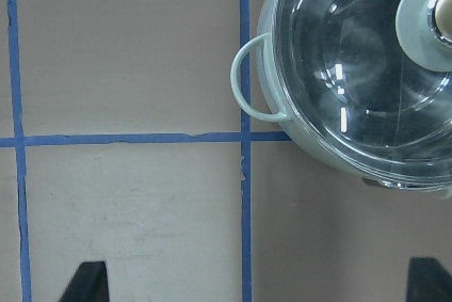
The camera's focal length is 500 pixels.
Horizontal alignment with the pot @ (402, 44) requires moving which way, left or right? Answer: right
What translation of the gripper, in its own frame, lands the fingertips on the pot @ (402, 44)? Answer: 11.2 cm right / 7.3 cm up / 21.5 cm forward
